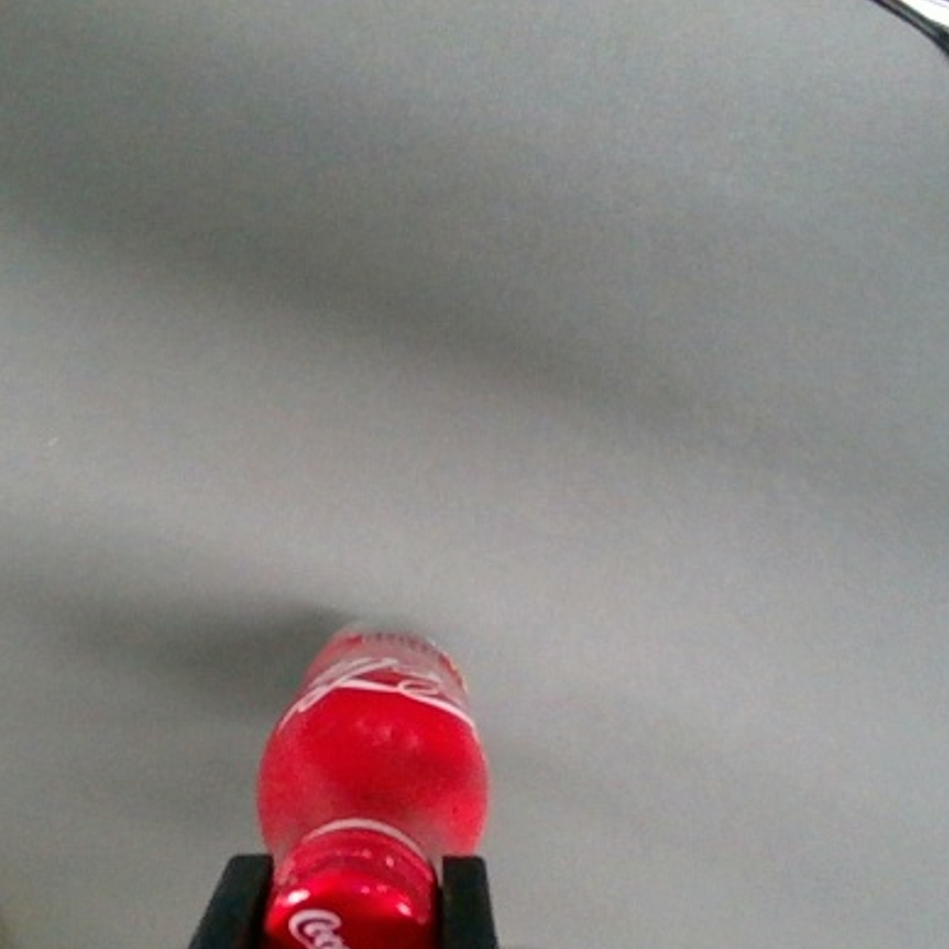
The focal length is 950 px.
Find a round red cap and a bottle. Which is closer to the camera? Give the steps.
Round red cap: at (350, 945), depth: about 12.7 cm
Bottle: at (372, 791), depth: about 17.2 cm
Comparison: 12.7 < 17.2
Closer: round red cap
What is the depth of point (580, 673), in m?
0.41
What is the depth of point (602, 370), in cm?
39.5
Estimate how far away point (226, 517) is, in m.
0.40
